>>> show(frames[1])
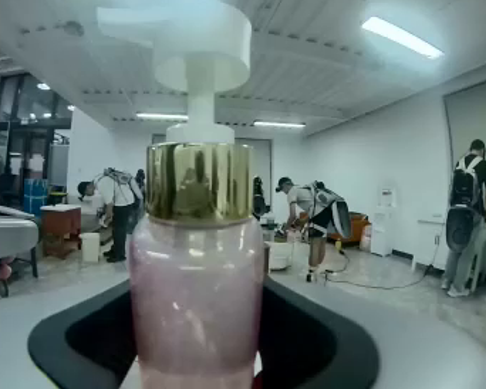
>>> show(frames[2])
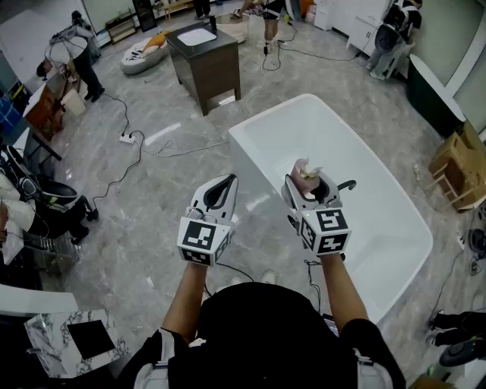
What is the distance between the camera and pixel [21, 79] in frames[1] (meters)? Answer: About 4.37 m
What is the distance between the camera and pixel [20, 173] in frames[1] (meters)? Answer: About 4.64 m
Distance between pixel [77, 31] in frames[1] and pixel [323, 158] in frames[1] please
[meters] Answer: About 5.71 m
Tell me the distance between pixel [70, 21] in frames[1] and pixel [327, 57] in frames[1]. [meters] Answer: About 2.77 m
